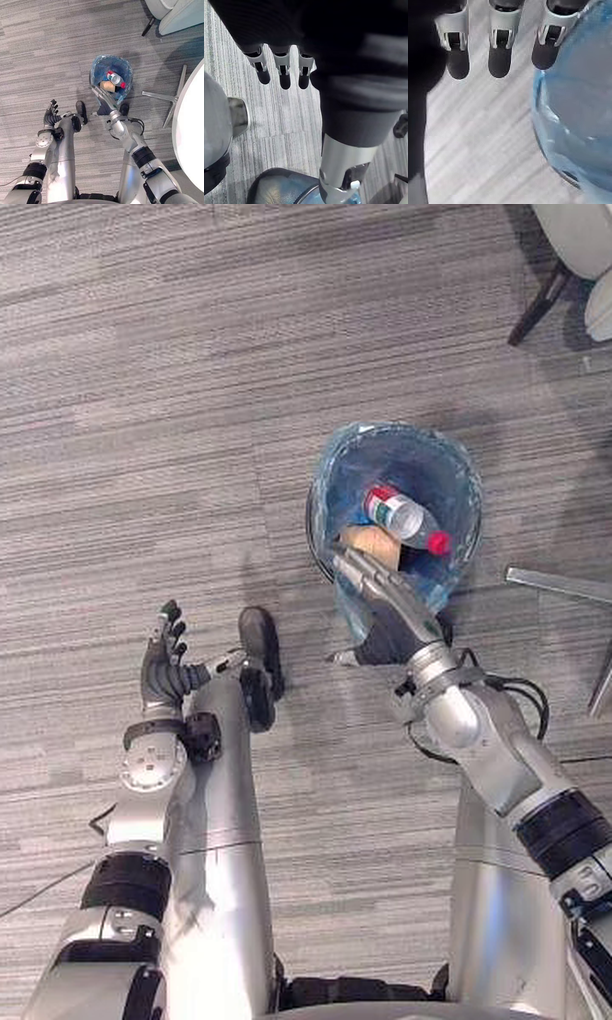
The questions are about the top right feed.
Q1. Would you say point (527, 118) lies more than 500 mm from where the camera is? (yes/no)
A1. Yes.

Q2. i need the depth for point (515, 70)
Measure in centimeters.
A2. 79.6 cm, roughly.

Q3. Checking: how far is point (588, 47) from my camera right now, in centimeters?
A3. 34.2 cm, roughly.

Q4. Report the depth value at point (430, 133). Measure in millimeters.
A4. About 943 mm.

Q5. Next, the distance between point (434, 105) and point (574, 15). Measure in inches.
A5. Estimated: 36.6 in.

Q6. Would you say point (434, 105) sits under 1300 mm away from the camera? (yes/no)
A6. Yes.

